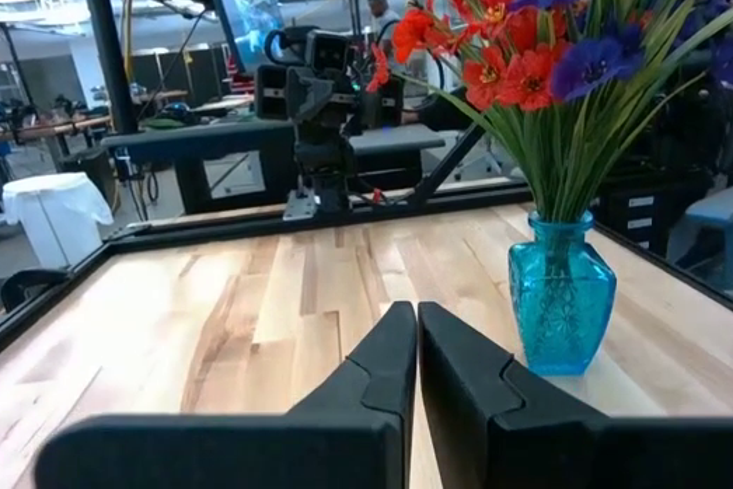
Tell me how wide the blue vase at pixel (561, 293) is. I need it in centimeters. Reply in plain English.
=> Width-wise, the blue vase at pixel (561, 293) comes in at 7.6 cm.
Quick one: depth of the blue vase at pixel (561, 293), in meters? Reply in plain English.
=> Measured from the camera, the blue vase at pixel (561, 293) is 0.332 m away.
